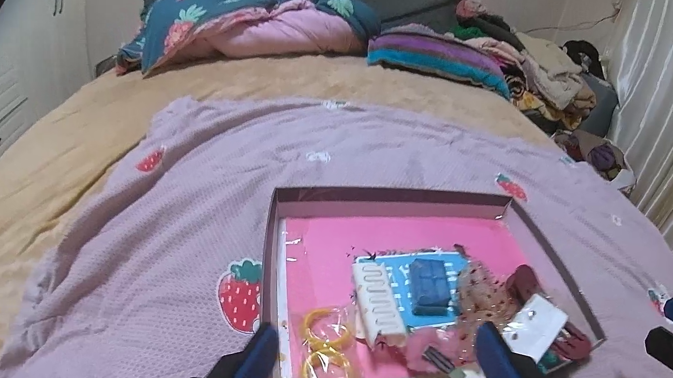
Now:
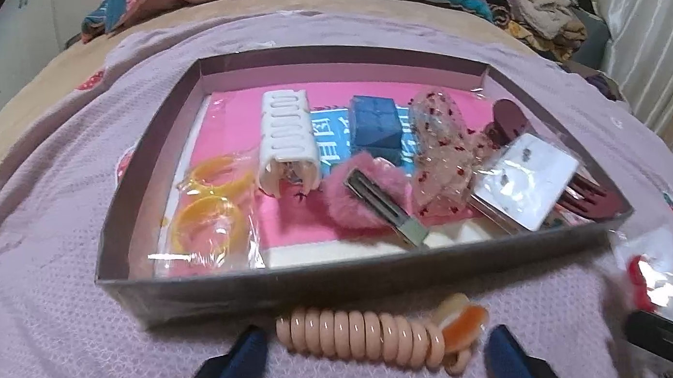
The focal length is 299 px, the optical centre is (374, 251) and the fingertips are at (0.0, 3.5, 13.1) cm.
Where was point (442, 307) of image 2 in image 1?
out of view
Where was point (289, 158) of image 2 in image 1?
[389, 333]
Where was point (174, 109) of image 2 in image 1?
[270, 251]
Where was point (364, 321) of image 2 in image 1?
out of view
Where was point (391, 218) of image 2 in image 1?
[445, 369]
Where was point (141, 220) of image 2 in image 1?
[274, 363]
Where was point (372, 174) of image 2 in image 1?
[438, 346]
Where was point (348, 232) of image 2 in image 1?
[416, 373]
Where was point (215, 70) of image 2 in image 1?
[289, 199]
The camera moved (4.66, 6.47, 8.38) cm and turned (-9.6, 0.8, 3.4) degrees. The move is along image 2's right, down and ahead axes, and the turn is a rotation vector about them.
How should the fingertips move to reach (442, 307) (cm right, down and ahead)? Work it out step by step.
In image 1: out of view, so can't triangulate
Estimated depth ≈ 12.3 cm
Right of the camera = (x − centre x) × depth / focal length = (442 − 374) × 12.3 / 299 = 2.8 cm
Down from the camera = (y − centre y) × depth / focal length = (307 − 251) × 12.3 / 299 = 2.3 cm
Offset = (right, down, depth) − fingertips = (2.8, 2.3, 12.3) − (0.0, 3.5, 13.1) = (2.8, -1.2, -0.8) cm
Would the fingertips close on that exact spot? maybe
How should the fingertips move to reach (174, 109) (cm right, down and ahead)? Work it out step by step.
In image 1: (270, 251)
Lens distortion: too large to triangulate
Estimated depth ≈ 15.8 cm
Right of the camera ≈ -14.1 cm
Down from the camera ≈ -10.1 cm
Offset = (right, down, depth) − fingertips = (-14.1, -10.1, 15.8) − (0.0, 3.5, 13.1) = (-14.1, -13.6, 2.7) cm
Would the fingertips close on that exact spot? no
